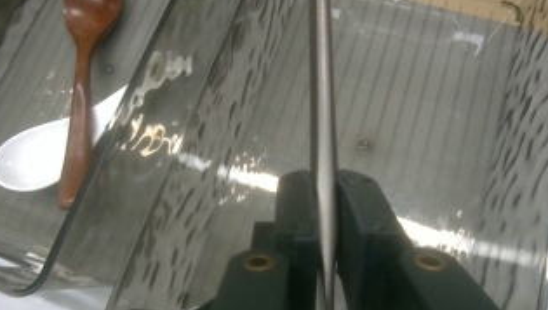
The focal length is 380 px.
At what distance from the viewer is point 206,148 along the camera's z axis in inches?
7.56

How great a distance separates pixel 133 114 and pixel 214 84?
1.61 inches

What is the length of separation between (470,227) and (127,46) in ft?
0.833

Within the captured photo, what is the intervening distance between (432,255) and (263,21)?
0.177 m

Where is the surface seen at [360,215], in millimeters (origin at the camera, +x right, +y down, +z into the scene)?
(17, 12, 74)

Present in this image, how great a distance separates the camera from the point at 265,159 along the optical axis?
236 mm

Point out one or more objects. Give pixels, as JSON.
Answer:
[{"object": "thin metal utensil", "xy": [320, 70]}]

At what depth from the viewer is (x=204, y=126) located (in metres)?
0.183

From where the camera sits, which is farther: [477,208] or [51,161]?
[51,161]

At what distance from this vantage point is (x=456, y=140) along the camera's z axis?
0.228 metres

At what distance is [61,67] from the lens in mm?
276

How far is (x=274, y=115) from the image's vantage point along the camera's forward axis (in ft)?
0.802

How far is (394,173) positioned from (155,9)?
0.203 metres

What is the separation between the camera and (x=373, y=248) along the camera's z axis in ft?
0.230

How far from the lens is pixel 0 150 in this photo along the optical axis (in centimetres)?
23.4

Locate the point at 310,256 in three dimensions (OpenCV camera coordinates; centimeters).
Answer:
(0.7, 2.0, 7.2)

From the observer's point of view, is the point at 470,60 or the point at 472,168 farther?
the point at 470,60
